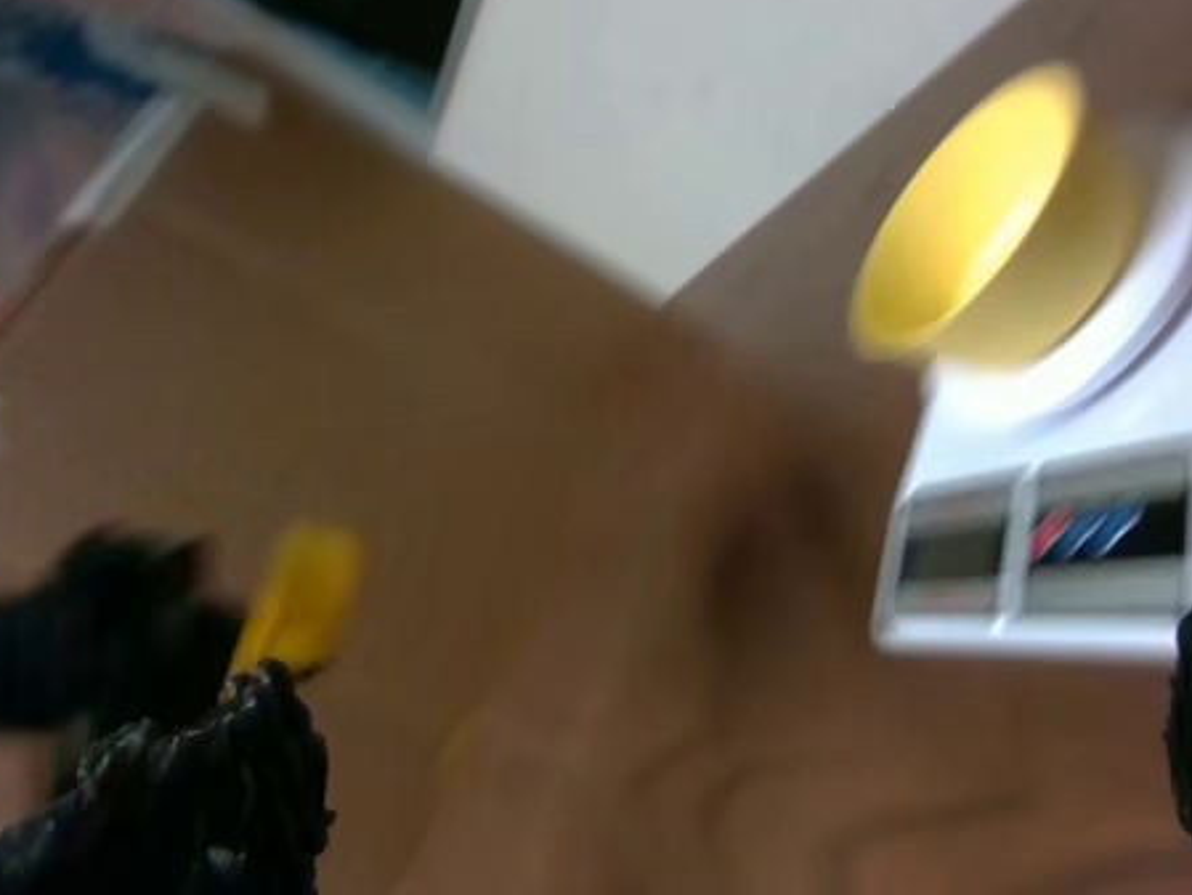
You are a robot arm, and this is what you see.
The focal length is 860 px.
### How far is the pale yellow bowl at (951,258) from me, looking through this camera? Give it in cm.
37.4

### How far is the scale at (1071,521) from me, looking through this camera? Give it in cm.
28.4

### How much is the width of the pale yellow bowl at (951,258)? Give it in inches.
4.0

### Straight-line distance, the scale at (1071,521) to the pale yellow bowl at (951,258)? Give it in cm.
13.7

